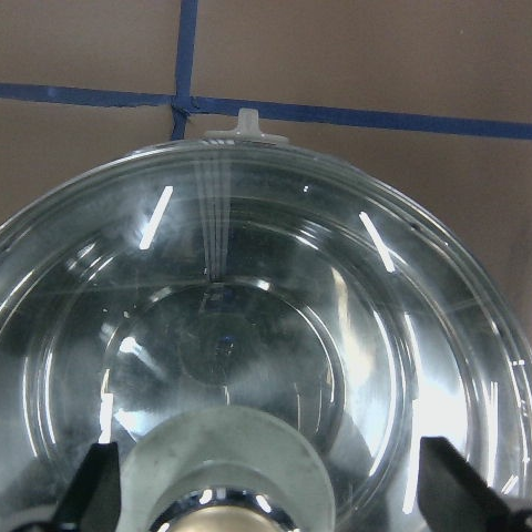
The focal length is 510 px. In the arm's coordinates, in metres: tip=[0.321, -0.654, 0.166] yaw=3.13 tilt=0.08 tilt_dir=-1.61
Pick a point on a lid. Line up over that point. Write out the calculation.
Lid: pixel (216, 272)
Where the gripper would land: (266, 454)
Gap right in the picture ≈ -0.018 m
Gap up in the picture ≈ 0.054 m
Picture right, in the arm's axes = (cos(yaw), sin(yaw)) = (cos(3.13), sin(3.13)) = (-1.000, 0.012)
Picture up, in the arm's axes = (-sin(yaw), cos(yaw)) = (-0.012, -1.000)
Move = gap right * picture right + gap up * picture up = -0.018 * (-1.000, 0.012) + 0.054 * (-0.012, -1.000) = (0.017, -0.054) m
Target = tip + move = (0.321, -0.654) + (0.017, -0.054) = (0.338, -0.708) m
Length of the move = sqrt(0.017^2 + (-0.054)^2) = 0.057 m
Lined up to begin with (within 0.02 m)? 0.057 >= 0.02, so no
